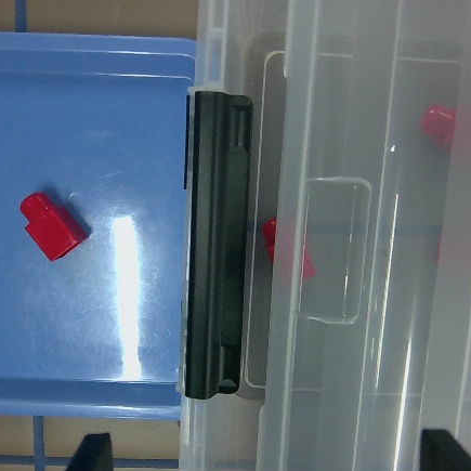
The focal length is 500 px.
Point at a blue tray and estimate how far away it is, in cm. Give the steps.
Position in the image: (75, 118)
Edge pixels: (40, 414), (52, 35)
Size in the image = sqrt((52 - 40)**2 + (414 - 35)**2) = 379 px
Physical size ~ 33.0 cm
Depth = focal length * physical size / size in the image = 500 * 33.0 / 379 = 43.5 cm
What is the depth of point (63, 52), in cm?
41.3
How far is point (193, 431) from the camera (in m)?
0.308
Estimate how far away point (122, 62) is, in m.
0.421
